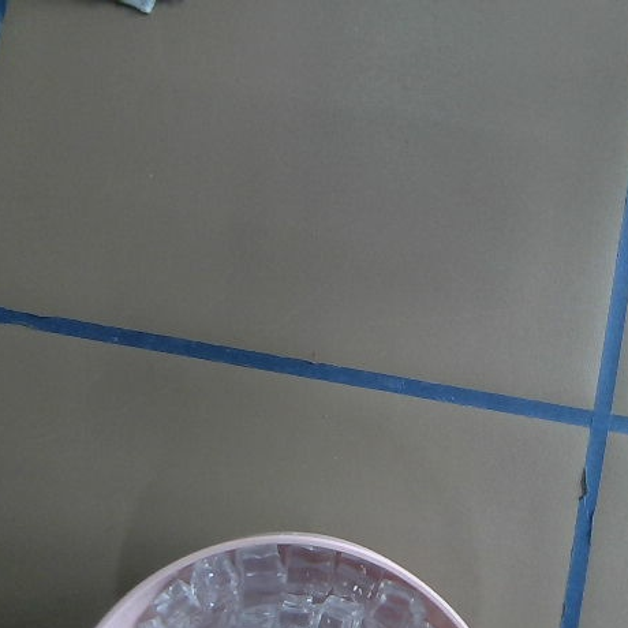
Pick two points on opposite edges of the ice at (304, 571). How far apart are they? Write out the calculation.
Actual size ~ 2.3 cm
Opposite edges: (288, 570), (332, 575)
Size in pixels = sqrt((332 - 288)**2 + (575 - 570)**2) = 44 px
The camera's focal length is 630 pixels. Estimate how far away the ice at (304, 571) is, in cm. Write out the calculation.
Distance from the camera = focal length * actual size / size in pixels = 630 * 2.3 / 44 = 32.9 cm
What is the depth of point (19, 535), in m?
0.368
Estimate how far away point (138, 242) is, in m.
0.380
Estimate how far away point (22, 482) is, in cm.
37.0
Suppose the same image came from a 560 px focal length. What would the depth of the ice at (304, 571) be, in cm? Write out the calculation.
Distance from the camera = focal length * actual size / size in pixels = 560 * 2.3 / 44 = 29.3 cm
